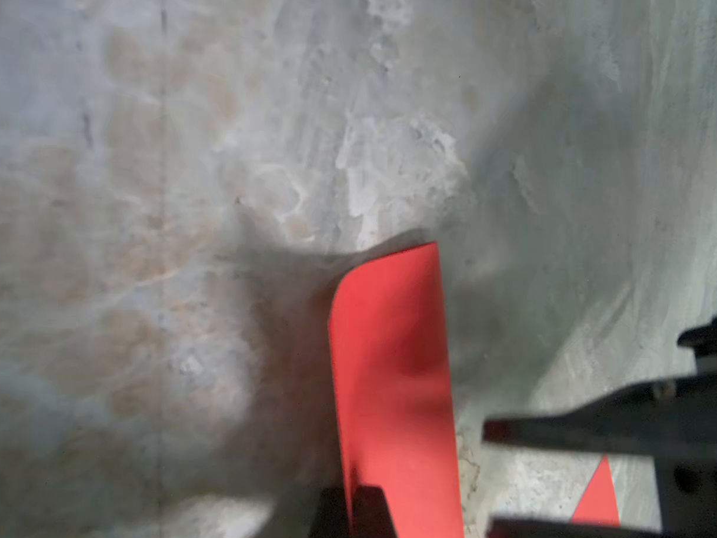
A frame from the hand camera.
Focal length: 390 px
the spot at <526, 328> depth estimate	148 millimetres.
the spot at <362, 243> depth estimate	97 millimetres.
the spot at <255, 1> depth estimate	77 millimetres.
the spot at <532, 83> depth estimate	136 millimetres.
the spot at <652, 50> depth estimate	196 millimetres.
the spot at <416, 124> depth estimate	105 millimetres.
